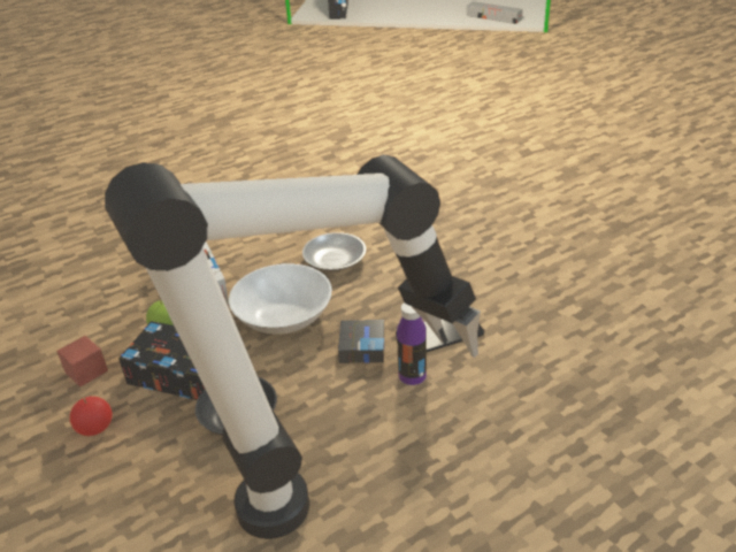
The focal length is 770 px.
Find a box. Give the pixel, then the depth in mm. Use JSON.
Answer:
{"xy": [361, 342], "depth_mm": 1286}

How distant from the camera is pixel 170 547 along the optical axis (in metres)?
1.023

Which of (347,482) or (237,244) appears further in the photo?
(237,244)

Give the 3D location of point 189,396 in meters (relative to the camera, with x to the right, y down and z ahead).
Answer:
(-0.285, 0.192, 1.238)

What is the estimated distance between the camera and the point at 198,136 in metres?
2.005

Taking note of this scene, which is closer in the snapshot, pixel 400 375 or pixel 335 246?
pixel 400 375

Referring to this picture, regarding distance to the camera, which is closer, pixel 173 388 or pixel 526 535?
pixel 526 535

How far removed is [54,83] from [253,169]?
0.885 metres

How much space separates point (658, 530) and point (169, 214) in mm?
747

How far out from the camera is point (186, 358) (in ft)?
4.040

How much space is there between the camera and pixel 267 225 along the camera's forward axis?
0.797m

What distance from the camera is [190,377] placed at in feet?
3.967

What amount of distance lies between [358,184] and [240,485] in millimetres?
462

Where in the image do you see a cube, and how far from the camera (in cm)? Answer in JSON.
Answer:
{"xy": [82, 360], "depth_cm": 125.7}

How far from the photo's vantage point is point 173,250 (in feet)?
2.384

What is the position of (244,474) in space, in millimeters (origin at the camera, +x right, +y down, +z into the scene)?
(-151, 242, 945)

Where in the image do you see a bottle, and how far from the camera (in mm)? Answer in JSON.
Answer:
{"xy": [411, 346], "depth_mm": 1191}

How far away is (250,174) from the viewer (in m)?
1.830

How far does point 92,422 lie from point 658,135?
1469 mm

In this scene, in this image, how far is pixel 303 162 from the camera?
1.864 meters

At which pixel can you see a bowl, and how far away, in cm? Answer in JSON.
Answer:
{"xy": [334, 251], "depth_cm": 154.9}
